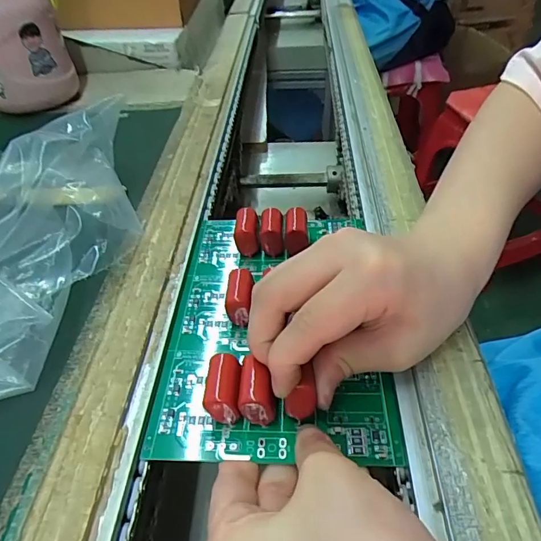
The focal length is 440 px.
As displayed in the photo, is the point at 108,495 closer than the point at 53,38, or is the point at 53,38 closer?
the point at 108,495

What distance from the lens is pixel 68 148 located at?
288 millimetres

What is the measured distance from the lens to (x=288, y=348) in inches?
7.59

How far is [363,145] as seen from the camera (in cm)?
40.1

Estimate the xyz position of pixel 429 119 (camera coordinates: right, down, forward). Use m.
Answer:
(0.510, -0.485, 1.413)

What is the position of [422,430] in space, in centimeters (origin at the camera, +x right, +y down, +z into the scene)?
(7.2, 7.6, 20.8)

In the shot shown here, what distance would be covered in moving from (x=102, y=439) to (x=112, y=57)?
19.04 inches

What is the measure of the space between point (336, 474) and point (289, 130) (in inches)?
48.97

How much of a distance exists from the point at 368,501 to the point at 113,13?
0.65 meters

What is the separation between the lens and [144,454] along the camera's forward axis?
0.693 feet

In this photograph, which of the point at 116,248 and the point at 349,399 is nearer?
the point at 349,399

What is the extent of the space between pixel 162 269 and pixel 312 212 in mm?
209

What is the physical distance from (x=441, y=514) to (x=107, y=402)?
0.16 metres

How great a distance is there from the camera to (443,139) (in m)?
1.15

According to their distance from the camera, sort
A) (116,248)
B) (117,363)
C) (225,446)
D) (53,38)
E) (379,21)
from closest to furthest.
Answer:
(225,446)
(117,363)
(116,248)
(53,38)
(379,21)

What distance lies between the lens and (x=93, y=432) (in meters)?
0.21

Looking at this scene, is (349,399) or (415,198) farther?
(415,198)

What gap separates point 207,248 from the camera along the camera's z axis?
319 mm

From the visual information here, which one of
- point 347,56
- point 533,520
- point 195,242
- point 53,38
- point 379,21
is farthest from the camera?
point 379,21

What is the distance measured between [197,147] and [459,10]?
1742 millimetres

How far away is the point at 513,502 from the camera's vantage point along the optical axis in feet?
0.59

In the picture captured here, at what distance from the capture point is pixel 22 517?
7.11 inches

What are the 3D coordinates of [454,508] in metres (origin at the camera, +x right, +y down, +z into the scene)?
(0.075, 0.096, 0.179)
